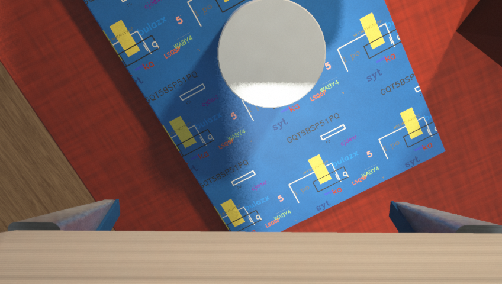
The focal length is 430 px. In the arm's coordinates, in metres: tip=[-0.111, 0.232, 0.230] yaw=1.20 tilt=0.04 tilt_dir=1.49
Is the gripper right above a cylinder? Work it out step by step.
Cylinder: at (271, 52)
Where the gripper would land: (243, 104)
Offset right in the picture ≈ 0.014 m
Offset up in the picture ≈ 0.041 m
Picture right, in the arm's axes = (cos(yaw), sin(yaw)) = (cos(1.20), sin(1.20)) = (0.362, 0.932)
Picture up, in the arm's axes = (-sin(yaw), cos(yaw)) = (-0.932, 0.362)
Move = offset right * picture right + offset up * picture up = 0.014 * (0.362, 0.932) + 0.041 * (-0.932, 0.362) = (-0.033, 0.028) m
New position = tip + move = (-0.111, 0.232) + (-0.033, 0.028) = (-0.144, 0.260) m
Distance to move = sqrt((-0.033)^2 + 0.028^2) = 0.043 m
Lined up (within 0.02 m)? 0.043 >= 0.02, so no
